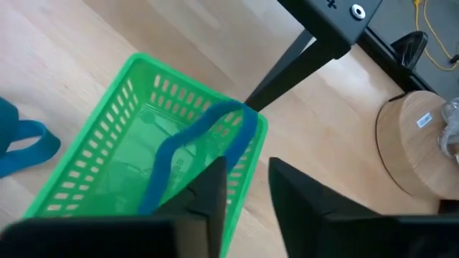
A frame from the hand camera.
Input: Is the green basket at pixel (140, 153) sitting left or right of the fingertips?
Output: Easy: left.
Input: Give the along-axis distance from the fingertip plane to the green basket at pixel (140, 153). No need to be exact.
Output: 81 millimetres more.
